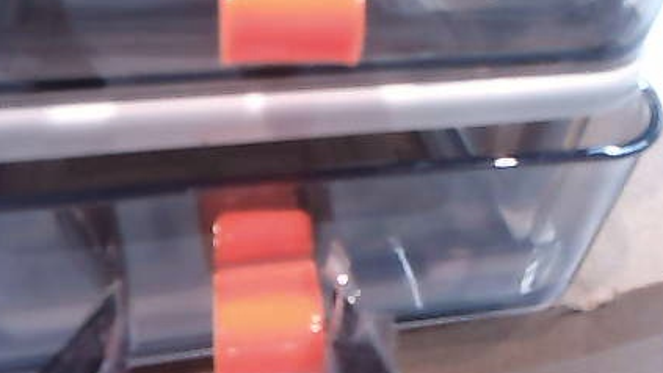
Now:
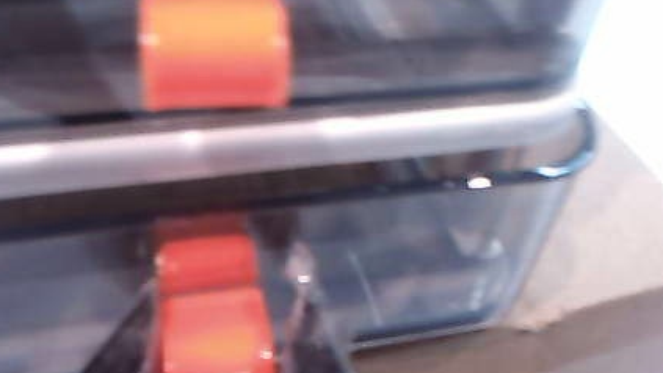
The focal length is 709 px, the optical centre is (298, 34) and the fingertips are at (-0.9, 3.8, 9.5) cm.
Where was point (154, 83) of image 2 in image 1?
[230, 38]
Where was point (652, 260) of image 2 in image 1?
out of view
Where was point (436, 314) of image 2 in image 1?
[486, 295]
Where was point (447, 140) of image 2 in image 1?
[507, 108]
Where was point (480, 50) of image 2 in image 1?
[542, 19]
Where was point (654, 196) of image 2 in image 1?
out of view
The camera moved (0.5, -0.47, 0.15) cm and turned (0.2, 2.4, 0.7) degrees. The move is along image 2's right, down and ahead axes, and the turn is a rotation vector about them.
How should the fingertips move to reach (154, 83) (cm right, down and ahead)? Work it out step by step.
Same point in image 1: (230, 38)
Lens distortion: small
Corrected for the turn = (230, 38) rotated by (-0.2, -2.4, -0.7) degrees = (200, 42)
Shift in x = 200 - 154 = 46 px
Pixels from centre = 200 - 298 = -98 px
Depth = (focal length × move right - pixels from centre × move ahead) / shift = (709 × 0.5 - (-98) × 0.15) / 46 = (354.5 - (-14.7)) / 46 = 369.2 / 46 = 8.0 cm
Right of the camera = (x - centre x) × depth / focal length = (154 - 298) × 8.0 / 709 = -1.6 cm
Down from the camera = (y - centre y) × depth / focal length = (83 - 34) × 8.0 / 709 = 0.6 cm
Offset = (right, down, depth) - fingertips = (-1.6, 0.6, 8.0) - (-0.9, 3.8, 9.5) = (-0.7, -3.2, -1.5) cm
Would the fingertips close on that exact spot? no
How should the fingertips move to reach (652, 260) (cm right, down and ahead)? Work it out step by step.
Same point in image 1: out of view, so can't triangulate
Depth ≈ 16.6 cm
Right of the camera = (x - centre x) × depth / focal length = (652 - 298) × 16.6 / 709 = 8.3 cm
Down from the camera = (y - centre y) × depth / focal length = (260 - 34) × 16.6 / 709 = 5.3 cm
Offset = (right, down, depth) - fingertips = (8.3, 5.3, 16.6) - (-0.9, 3.8, 9.5) = (9.2, 1.5, 7.1) cm
Would the fingertips close on that exact spot? no
